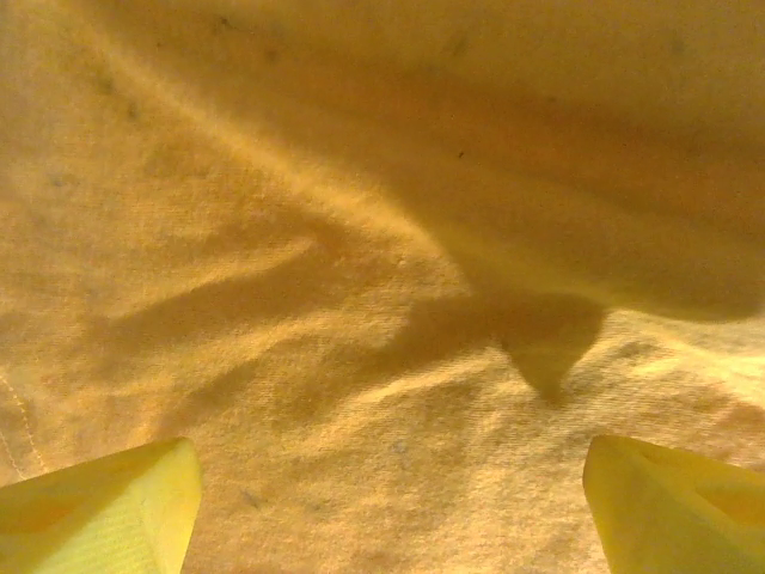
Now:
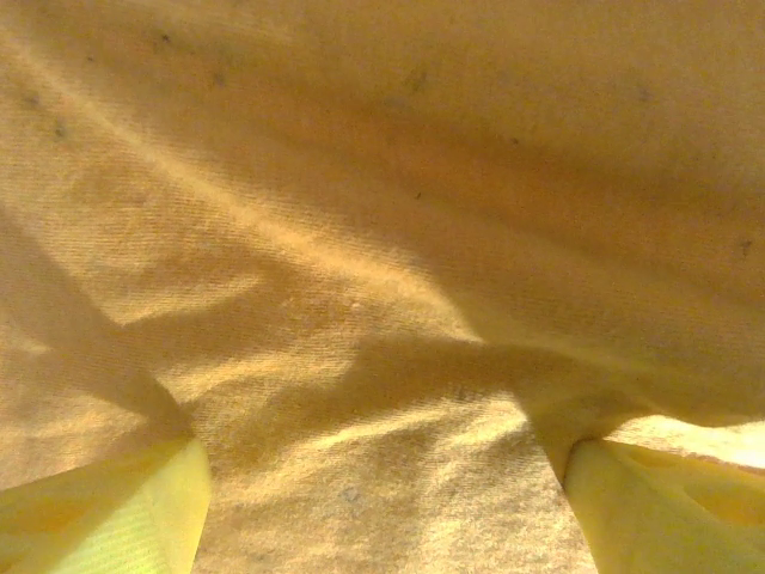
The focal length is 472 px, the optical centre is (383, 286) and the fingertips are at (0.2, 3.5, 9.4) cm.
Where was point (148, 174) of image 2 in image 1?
[211, 147]
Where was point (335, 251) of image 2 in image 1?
[383, 211]
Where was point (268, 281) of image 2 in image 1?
[321, 243]
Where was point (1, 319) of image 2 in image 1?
[84, 288]
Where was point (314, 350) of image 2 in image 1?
[365, 307]
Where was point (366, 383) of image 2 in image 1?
[413, 336]
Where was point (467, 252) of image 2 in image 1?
[507, 207]
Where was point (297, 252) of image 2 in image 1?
[347, 214]
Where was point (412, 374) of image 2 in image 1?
[458, 326]
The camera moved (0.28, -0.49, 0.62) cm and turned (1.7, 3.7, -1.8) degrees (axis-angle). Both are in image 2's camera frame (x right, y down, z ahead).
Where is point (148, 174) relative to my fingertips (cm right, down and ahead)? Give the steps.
Same point in image 1: (211, 147)
Lens distortion: small
Without the rotation = (211, 147) rotated by (-1.7, -3.7, 1.8) degrees = (182, 153)
Shift in x = 182 - 148 = 34 px
Pixels from centre = 182 - 383 = -201 px
Depth = (focal length * move right - pixels from centre * move ahead) / shift = (472 * 0.28 - (-201) * 0.62) / 34 = (132.16 - (-124.62)) / 34 = 256.78 / 34 = 7.6 cm
Right of the camera = (x - centre x) * depth / focal length = (148 - 383) * 7.6 / 472 = -3.8 cm
Down from the camera = (y - centre y) * depth / focal length = (174 - 286) * 7.6 / 472 = -1.8 cm
From the fingertips = (right, down, depth) - fingertips = (-3.8, -1.8, 7.6) - (0.2, 3.5, 9.4) = (-4.0, -5.3, -1.8) cm
Between the fingers? no
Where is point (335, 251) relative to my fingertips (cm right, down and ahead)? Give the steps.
Same point in image 1: (383, 211)
Lens distortion: small
Without the rotation = (383, 211) rotated by (-1.7, -3.7, 1.8) degrees = (355, 225)
Shift in y = 225 - 251 = -26 px
Pixels from centre = 225 - 286 = -61 px
Depth = (focal length * move down - pixels from centre * move ahead) / shift = (472 * (-0.49) - (-61) * 0.62) / (-26) = (-231.28 - (-37.82)) / (-26) = -193.46 / (-26) = 7.4 cm
Right of the camera = (x - centre x) * depth / focal length = (335 - 383) * 7.4 / 472 = -0.8 cm
Down from the camera = (y - centre y) * depth / focal length = (251 - 286) * 7.4 / 472 = -0.5 cm
From the fingertips = (right, down, depth) - fingertips = (-0.8, -0.5, 7.4) - (0.2, 3.5, 9.4) = (-1.0, -4.0, -2.0) cm
Between the fingers? no
